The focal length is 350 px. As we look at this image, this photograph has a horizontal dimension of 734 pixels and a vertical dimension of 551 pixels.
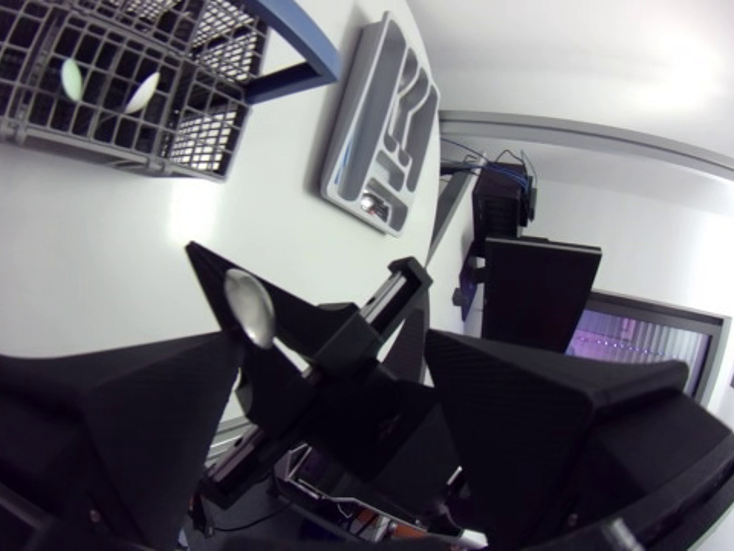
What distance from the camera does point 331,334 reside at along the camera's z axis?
0.15m

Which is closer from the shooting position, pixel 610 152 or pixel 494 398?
pixel 494 398

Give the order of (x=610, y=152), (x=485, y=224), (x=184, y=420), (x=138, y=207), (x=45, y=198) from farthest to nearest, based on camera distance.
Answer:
1. (x=485, y=224)
2. (x=610, y=152)
3. (x=138, y=207)
4. (x=45, y=198)
5. (x=184, y=420)

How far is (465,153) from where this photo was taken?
1.45 meters

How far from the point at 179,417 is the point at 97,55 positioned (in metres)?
0.19

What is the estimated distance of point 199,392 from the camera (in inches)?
3.15

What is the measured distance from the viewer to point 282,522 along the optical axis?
183.9 centimetres

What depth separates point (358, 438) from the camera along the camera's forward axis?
0.525 feet

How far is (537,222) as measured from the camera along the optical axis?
200.3 cm

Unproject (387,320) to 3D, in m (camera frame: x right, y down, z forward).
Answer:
(0.011, 0.024, 0.183)

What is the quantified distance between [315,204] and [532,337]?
1.37 metres

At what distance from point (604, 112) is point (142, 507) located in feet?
4.48

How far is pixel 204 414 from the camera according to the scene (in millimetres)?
82

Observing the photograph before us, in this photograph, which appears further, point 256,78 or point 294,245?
point 294,245

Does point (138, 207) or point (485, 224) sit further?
point (485, 224)

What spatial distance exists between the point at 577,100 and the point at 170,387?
1.28 meters

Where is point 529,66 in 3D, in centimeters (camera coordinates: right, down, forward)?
(50.4, -60.3, 81.4)

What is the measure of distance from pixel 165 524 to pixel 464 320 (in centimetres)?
165.8

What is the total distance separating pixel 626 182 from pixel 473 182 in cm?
110.3

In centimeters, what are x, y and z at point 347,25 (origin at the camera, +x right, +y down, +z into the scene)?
(-2.3, -41.9, 47.3)

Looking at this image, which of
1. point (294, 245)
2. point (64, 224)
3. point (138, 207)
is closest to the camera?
point (64, 224)

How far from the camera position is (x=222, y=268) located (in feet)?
0.47

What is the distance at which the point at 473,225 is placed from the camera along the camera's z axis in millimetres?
1437
